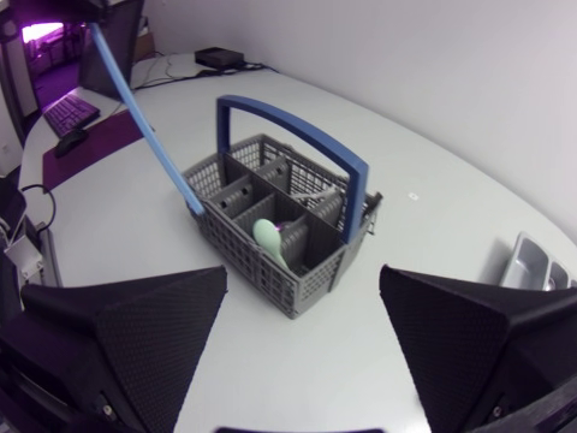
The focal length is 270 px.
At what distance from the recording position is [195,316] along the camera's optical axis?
8.1cm

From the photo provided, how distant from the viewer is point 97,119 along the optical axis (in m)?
0.70

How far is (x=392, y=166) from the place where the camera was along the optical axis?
1.864 ft

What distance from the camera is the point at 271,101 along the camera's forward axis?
76.4cm

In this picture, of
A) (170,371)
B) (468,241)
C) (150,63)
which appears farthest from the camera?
(150,63)

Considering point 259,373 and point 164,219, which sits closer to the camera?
point 259,373

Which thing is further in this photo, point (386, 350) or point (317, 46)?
point (317, 46)

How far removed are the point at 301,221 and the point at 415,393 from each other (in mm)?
263

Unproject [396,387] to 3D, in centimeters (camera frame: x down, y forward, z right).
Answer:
(21.3, 26.9, 12.7)

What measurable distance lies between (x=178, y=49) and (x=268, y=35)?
955mm

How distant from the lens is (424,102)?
0.63m

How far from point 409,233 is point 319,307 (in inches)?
8.27

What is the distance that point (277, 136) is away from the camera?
62.7 cm

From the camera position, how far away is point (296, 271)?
1.182 ft

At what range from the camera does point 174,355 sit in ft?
0.22

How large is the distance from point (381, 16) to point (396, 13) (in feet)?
0.15

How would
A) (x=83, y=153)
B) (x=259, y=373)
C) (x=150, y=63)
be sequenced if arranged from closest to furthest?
(x=259, y=373), (x=83, y=153), (x=150, y=63)

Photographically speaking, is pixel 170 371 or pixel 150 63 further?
pixel 150 63

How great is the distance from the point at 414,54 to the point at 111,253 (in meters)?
0.81

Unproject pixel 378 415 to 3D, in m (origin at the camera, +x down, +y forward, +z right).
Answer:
(0.237, 0.247, 0.100)

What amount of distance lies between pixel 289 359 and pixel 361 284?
14.8cm

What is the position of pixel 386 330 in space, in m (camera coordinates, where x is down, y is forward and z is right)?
(0.153, 0.324, 0.127)

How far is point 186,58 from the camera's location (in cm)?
114.1
